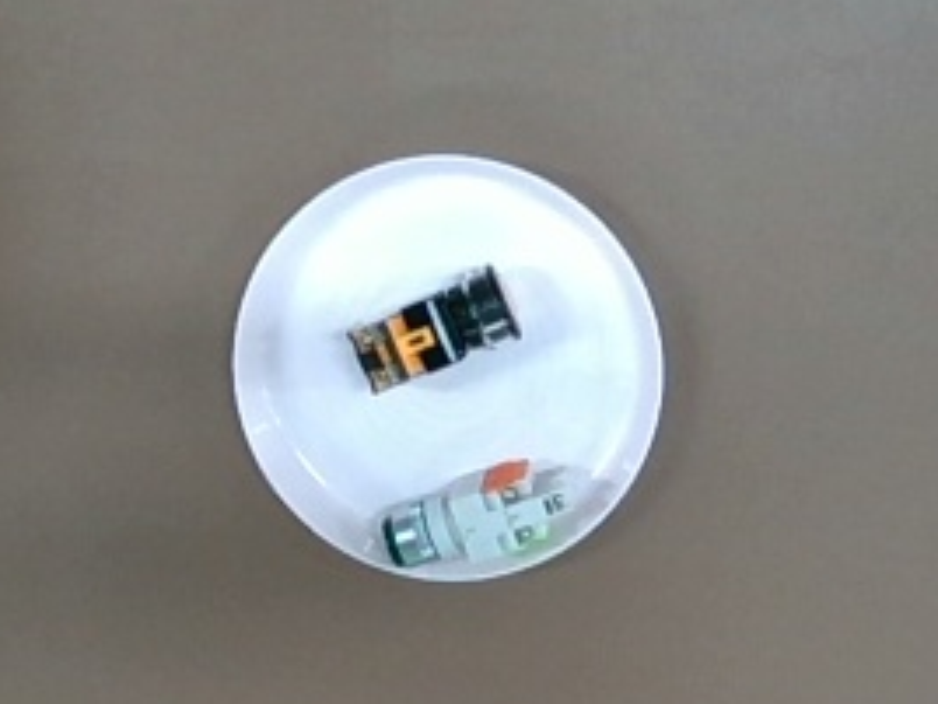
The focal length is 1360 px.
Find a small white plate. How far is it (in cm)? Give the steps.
Location: (568, 394)
Endpoints: (232, 367), (659, 367)
Apparent size = 659 - 232 = 427 px
Real size ~ 18.3 cm
Depth = focal length * real size / apparent size = 1360 * 18.3 / 427 = 58.3 cm
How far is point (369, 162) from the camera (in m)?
0.580
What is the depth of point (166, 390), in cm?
60.9
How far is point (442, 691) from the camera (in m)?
0.627
